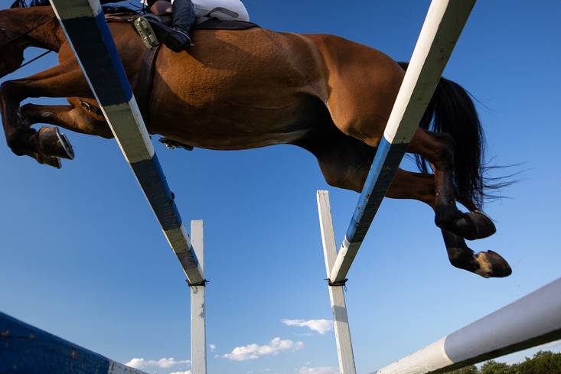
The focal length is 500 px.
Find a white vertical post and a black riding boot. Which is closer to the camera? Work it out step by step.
White vertical post: at (197, 318), depth ≈ 376.4 cm
Black riding boot: at (165, 31), depth ≈ 218.3 cm
Compare the depths: 218.3 < 376.4
Answer: black riding boot
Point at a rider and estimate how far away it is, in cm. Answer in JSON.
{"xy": [171, 1], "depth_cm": 264.4}
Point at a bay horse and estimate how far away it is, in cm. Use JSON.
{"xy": [242, 106], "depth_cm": 238.7}
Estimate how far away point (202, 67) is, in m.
2.32
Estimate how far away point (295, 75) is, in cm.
238.1
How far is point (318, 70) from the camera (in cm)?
241.7
